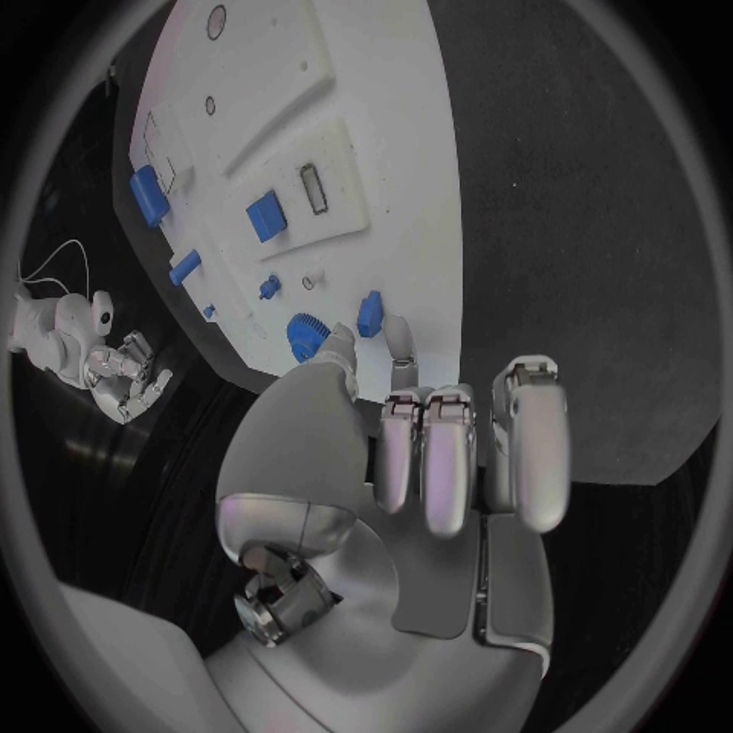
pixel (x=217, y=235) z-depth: 16cm.
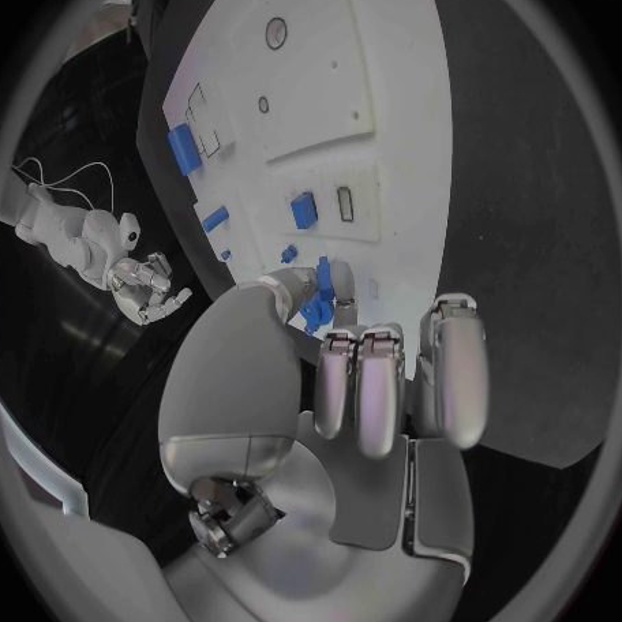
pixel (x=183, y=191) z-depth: 32cm.
